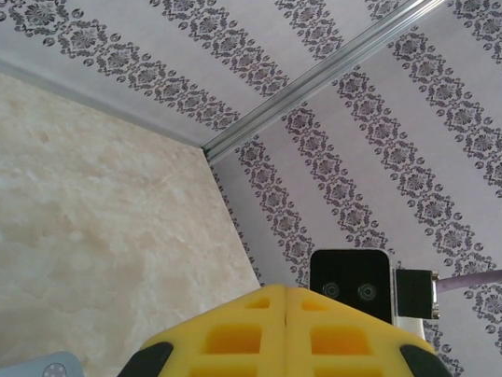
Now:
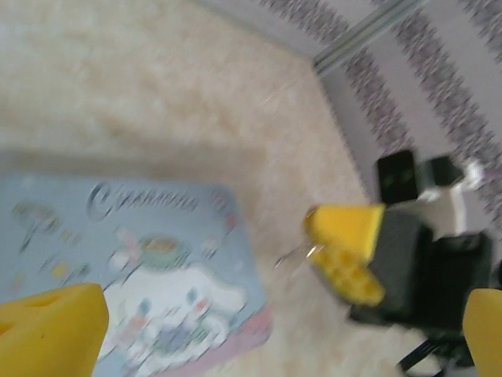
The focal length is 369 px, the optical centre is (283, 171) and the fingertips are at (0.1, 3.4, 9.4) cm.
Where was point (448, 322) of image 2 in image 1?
out of view
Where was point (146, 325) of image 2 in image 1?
out of view
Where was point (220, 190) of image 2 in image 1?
[60, 361]
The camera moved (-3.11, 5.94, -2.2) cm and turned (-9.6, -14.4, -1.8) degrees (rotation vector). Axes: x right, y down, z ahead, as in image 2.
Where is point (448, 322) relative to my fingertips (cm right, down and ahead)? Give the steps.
In image 1: out of view, so can't triangulate
Estimated depth ~ 19.5 cm
Right of the camera ~ 8.9 cm
Down from the camera ~ 8.1 cm
Offset = (right, down, depth) - fingertips = (8.9, 8.1, 19.5) - (0.1, 3.4, 9.4) = (8.8, 4.7, 10.1) cm
Between the fingers? no
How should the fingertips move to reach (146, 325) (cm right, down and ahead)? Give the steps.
In image 1: out of view, so can't triangulate
Estimated depth ~ 21.0 cm
Right of the camera = (x - centre x) * depth / focal length = (146 - 283) * 21.0 / 369 = -7.8 cm
Down from the camera = (y - centre y) * depth / focal length = (325 - 171) * 21.0 / 369 = 8.8 cm
Offset = (right, down, depth) - fingertips = (-7.8, 8.8, 21.0) - (0.1, 3.4, 9.4) = (-7.9, 5.4, 11.6) cm
Between the fingers? no
